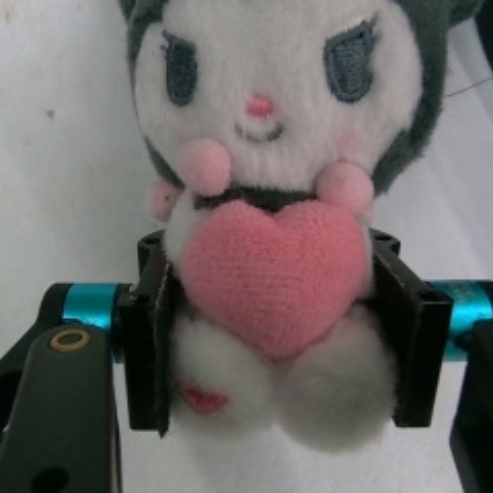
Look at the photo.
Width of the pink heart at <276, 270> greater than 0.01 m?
yes

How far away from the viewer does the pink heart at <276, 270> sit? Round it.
0.07 m

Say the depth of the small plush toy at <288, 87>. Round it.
0.07 m

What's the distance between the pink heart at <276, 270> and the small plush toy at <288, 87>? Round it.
0.03 m

